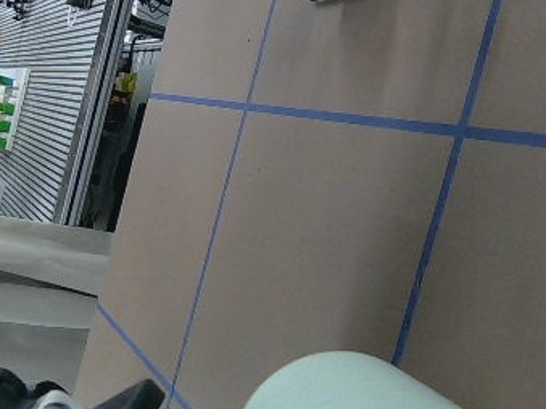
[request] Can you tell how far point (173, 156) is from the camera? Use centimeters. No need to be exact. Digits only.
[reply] 119
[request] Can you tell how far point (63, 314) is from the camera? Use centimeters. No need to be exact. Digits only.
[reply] 183
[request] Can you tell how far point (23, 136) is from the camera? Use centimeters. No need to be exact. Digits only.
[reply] 245
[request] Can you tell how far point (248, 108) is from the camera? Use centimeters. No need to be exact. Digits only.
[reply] 99
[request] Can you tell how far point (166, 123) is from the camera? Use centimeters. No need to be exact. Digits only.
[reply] 124
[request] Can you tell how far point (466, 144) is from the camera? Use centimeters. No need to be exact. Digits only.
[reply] 64
